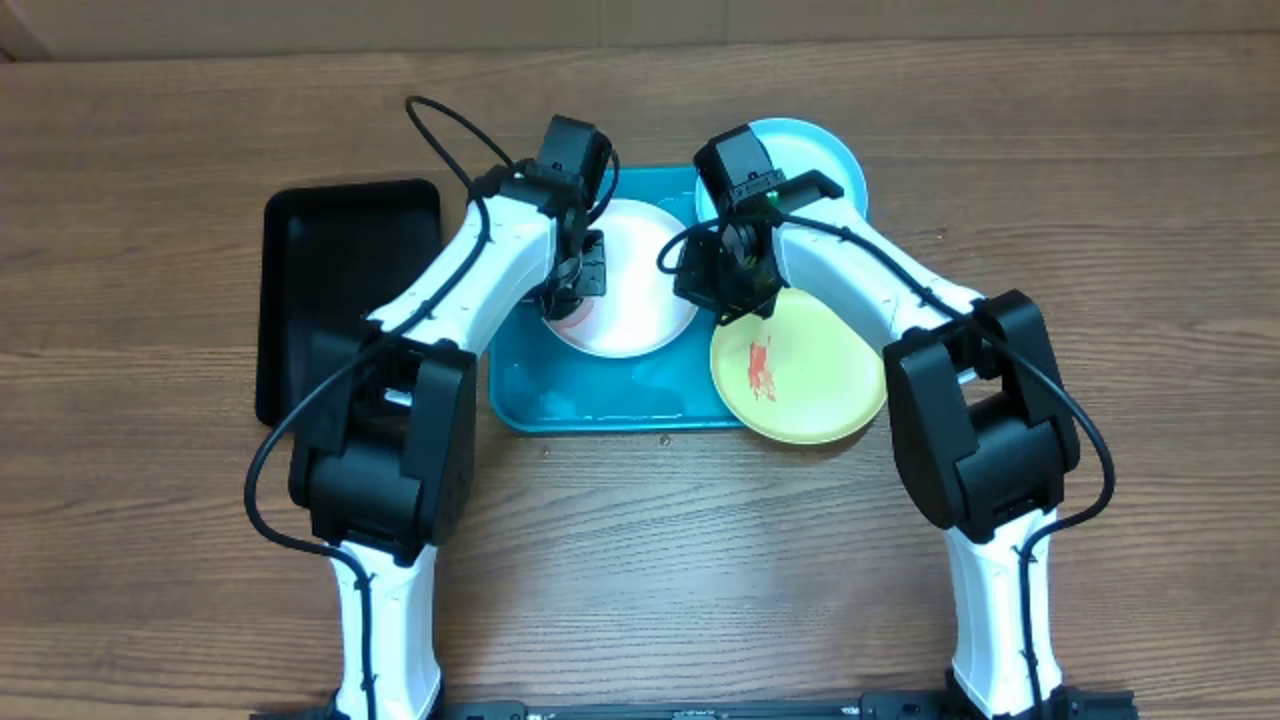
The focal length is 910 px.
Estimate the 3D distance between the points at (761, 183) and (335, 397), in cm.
40.7
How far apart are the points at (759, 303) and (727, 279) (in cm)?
5.8
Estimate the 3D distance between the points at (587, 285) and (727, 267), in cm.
13.3
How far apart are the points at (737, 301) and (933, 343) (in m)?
0.36
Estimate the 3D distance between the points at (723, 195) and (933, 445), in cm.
33.7
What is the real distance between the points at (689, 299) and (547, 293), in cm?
13.8
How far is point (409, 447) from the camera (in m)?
0.51
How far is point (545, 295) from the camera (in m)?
0.85
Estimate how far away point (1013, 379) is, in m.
0.57
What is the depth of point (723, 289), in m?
0.85
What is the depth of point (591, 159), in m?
0.77
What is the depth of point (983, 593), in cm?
60.1
